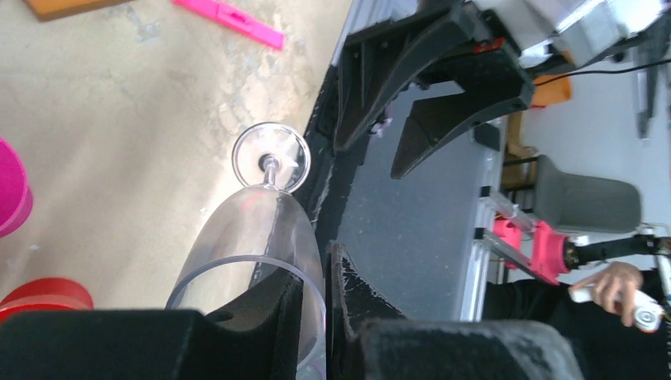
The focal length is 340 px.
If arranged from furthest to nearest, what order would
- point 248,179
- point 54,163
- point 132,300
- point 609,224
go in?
point 609,224 → point 132,300 → point 54,163 → point 248,179

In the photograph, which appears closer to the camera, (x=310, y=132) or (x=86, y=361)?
(x=86, y=361)

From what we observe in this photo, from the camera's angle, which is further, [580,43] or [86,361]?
[580,43]

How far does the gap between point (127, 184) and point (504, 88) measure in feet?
1.295

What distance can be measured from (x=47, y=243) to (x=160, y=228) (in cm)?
10.3

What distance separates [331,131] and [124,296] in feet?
1.208

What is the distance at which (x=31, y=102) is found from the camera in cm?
33.9

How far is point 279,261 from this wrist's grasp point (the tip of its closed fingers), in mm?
38

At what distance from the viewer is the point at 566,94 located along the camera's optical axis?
854 mm

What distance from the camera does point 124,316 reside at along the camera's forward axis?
0.034 meters

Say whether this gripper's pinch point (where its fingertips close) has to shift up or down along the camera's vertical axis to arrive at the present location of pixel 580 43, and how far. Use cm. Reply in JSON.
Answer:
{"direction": "up", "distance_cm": 10.4}

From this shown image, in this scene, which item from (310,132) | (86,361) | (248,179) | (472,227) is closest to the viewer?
(86,361)

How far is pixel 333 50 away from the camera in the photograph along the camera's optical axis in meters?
0.605

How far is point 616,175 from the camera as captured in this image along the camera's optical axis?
2.131 m

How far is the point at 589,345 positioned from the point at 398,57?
100.7cm

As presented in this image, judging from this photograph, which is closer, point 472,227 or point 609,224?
point 472,227

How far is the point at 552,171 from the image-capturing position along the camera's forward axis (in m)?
2.191

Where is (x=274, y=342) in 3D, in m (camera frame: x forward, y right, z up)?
(0.067, -0.013, -0.029)

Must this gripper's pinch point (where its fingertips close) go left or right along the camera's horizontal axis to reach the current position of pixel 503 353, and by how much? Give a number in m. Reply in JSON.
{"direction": "right", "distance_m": 0.023}

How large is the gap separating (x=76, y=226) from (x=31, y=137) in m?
0.097

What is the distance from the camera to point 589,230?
2.053 metres

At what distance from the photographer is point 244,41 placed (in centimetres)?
49.4

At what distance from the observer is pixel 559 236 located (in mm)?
961

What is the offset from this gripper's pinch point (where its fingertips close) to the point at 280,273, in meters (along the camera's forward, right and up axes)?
(-0.040, -0.011, -0.001)

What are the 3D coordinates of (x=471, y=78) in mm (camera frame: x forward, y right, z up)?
(260, 100, 88)

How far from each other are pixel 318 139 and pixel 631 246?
2.801 ft

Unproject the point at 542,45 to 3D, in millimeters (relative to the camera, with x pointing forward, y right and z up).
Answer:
(219, 131, 96)
